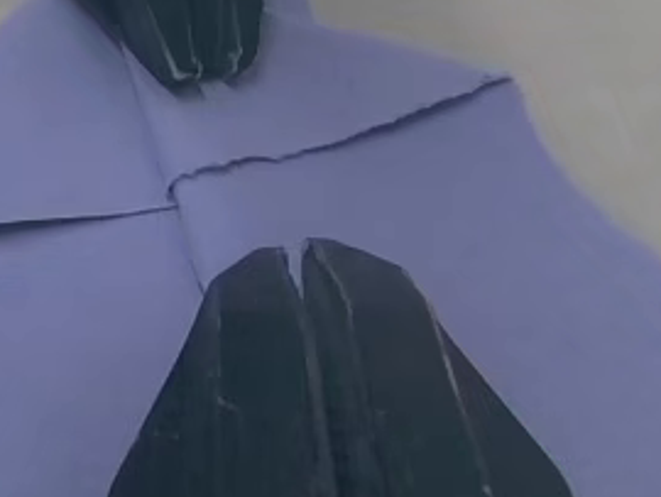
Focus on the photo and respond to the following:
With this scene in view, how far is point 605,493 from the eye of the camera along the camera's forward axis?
9.6 centimetres

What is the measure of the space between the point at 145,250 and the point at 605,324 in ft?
0.164

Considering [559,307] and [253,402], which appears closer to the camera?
[253,402]

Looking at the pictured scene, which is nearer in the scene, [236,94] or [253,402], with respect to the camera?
[253,402]

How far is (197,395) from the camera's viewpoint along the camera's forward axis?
7.3 centimetres

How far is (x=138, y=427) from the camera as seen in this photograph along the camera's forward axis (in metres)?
0.092

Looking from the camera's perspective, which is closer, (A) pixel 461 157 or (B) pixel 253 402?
(B) pixel 253 402

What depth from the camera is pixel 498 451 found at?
70mm

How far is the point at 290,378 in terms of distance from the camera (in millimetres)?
71

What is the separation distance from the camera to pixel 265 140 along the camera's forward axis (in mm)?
111

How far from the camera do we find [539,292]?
10.8 cm

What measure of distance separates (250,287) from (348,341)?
0.60 inches

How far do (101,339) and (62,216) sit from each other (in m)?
0.015

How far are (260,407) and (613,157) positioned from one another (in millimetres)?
73

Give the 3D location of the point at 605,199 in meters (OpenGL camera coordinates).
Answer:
(0.033, 0.006, -0.121)

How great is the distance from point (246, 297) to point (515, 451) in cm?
2.6

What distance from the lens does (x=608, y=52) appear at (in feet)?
0.445

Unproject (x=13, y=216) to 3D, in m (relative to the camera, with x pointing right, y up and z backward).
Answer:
(-0.034, 0.003, -0.101)

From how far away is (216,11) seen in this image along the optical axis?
0.107 metres

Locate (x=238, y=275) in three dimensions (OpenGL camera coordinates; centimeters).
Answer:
(-0.9, -0.2, -9.0)

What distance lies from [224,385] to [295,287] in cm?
2.1
